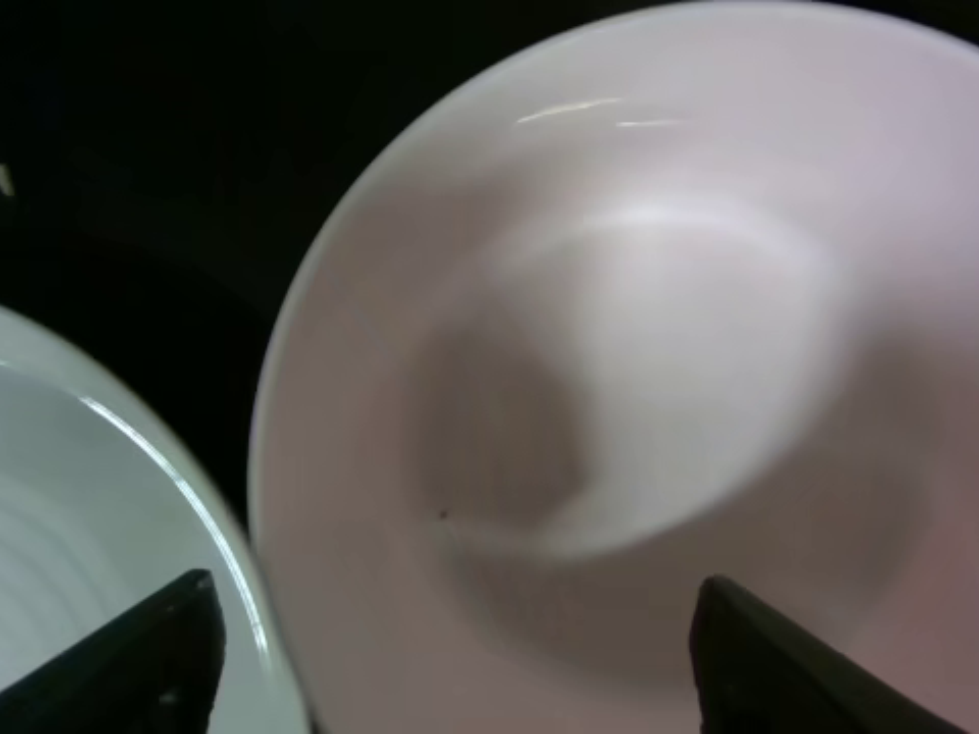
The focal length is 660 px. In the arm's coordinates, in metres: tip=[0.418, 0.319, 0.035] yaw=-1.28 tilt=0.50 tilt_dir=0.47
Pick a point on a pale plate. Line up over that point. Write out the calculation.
Pale plate: pixel (11, 502)
Where the gripper would land: (463, 554)
Offset right in the image ≈ -0.095 m
Offset up in the image ≈ 0.008 m
Image right, in the arm's axes = (cos(yaw), sin(yaw)) = (cos(-1.28), sin(-1.28)) = (0.287, -0.958)
Image up, in the arm's axes = (-sin(yaw), cos(yaw)) = (0.958, 0.287)
Move = offset right × image right + offset up × image up = -0.095 × (0.287, -0.958) + 0.008 × (0.958, 0.287) = (-0.020, 0.093) m
New position = tip + move = (0.418, 0.319) + (-0.020, 0.093) = (0.398, 0.412) m
Distance to move = √((-0.020)² + 0.093²) = 0.095 m
Lined up already (within 0.02 m)? 0.095 ≥ 0.02, so no
